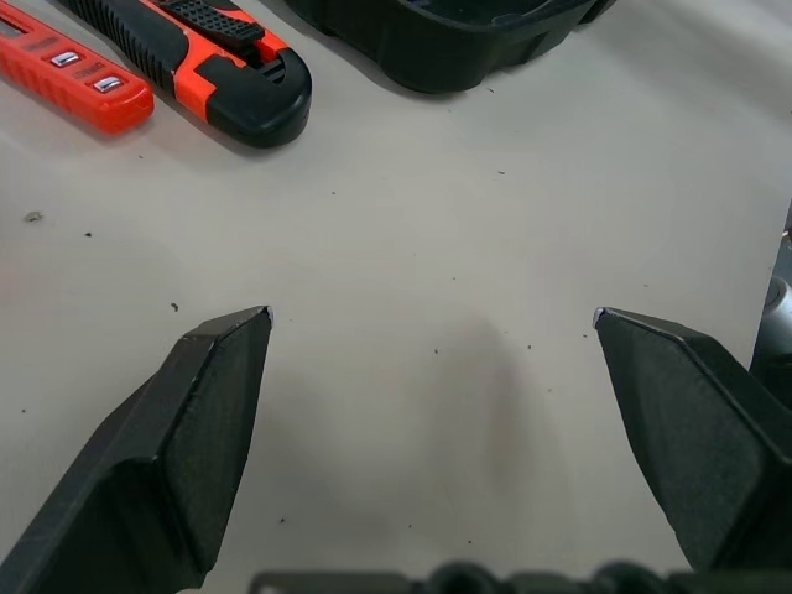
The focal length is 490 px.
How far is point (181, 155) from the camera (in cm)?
13.7
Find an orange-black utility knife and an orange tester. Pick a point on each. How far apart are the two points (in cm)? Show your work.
Orange-black utility knife: pixel (202, 50), depth ≈ 14.3 cm
Orange tester: pixel (51, 64), depth ≈ 12.7 cm
Gap across the image ≈ 3.6 cm
Depth gap = 14.3 - 12.7 = 1.6 cm
Straight-line distance = sqrt(gap across the image^2 + depth gap^2) = sqrt(3.6^2 + 1.6^2) = 3.9 cm
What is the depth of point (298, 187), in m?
0.143
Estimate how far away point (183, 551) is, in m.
0.066
